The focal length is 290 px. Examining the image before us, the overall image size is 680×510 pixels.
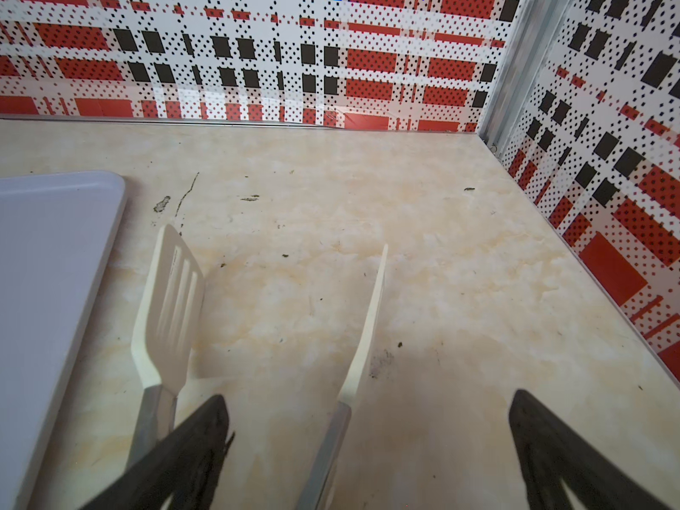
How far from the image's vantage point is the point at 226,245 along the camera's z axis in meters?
0.24

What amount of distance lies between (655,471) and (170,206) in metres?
0.38

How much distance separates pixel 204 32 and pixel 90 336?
0.35 metres

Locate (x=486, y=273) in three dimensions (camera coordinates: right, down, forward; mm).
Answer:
(125, 14, 231)

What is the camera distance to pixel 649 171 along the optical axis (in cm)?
23.5

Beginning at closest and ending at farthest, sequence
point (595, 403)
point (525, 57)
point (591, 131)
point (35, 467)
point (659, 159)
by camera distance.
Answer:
point (35, 467)
point (595, 403)
point (659, 159)
point (591, 131)
point (525, 57)

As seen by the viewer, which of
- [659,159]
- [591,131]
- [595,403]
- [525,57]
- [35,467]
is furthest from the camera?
[525,57]

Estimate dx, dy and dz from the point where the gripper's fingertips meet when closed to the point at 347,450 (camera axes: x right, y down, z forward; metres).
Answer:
(-0.003, 0.047, 0.057)

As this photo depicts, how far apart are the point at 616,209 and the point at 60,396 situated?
1.482ft

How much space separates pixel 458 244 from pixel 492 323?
76 millimetres

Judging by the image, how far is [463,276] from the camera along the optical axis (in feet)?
0.75

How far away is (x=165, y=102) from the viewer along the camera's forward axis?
41.6 centimetres

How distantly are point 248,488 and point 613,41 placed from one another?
0.46m

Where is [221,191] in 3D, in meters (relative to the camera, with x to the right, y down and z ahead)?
(-0.113, -0.059, 0.288)

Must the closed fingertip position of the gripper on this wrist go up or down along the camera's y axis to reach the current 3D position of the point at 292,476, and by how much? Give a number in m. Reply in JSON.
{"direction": "down", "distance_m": 0.054}

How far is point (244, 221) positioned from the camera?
0.860 ft

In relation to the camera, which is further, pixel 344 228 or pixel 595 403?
pixel 344 228

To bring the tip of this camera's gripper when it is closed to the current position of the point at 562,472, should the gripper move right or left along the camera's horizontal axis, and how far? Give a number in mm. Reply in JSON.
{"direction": "right", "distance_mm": 43}

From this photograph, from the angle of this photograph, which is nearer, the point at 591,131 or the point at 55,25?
the point at 591,131

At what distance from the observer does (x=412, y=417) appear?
16.2cm

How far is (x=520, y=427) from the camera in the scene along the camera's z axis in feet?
0.25

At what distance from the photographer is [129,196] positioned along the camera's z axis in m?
0.28

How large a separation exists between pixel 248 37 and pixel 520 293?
0.41m

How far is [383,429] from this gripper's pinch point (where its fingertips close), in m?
0.08

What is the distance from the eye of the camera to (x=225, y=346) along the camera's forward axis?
0.615 feet

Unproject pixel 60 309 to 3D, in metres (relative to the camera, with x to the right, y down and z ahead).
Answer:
(-0.174, 0.032, 0.198)

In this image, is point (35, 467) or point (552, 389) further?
point (552, 389)
